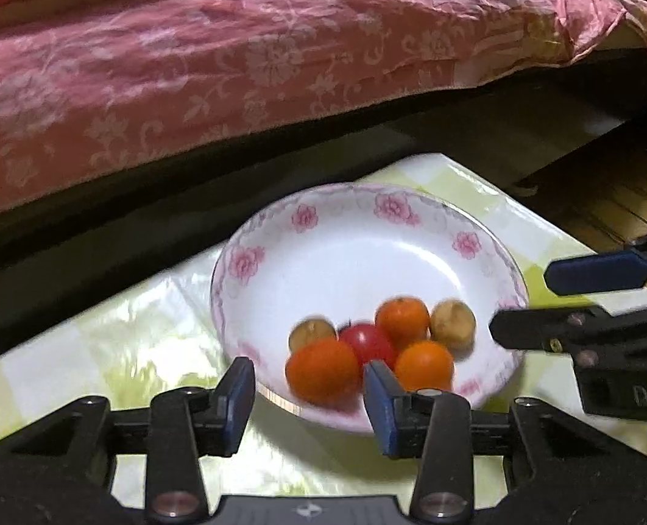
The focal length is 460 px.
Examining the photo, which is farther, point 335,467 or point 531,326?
point 335,467

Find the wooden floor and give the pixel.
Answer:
(621, 201)

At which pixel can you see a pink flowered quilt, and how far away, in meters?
(183, 55), 0.254 meters

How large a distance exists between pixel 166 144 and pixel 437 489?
0.264 meters

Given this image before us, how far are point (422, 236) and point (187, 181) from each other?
166mm

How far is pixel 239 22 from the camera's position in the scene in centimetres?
27.0

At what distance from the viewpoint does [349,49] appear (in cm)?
32.0

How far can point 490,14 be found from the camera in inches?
15.13

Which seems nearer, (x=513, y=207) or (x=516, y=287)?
(x=516, y=287)

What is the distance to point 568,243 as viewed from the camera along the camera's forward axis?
0.323 meters

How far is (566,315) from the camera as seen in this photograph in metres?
0.146

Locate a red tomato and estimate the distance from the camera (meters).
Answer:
(365, 340), 0.229 meters

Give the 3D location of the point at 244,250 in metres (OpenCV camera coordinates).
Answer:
(-0.049, -0.008, 0.282)

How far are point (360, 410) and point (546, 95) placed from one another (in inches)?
19.46

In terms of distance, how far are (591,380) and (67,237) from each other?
0.921ft

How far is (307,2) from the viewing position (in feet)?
0.966

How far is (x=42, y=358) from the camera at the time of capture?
0.781ft

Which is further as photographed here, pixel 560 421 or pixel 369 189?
pixel 369 189

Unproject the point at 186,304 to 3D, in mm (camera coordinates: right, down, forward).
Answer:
(-87, 27, 277)

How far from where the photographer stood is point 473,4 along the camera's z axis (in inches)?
14.64
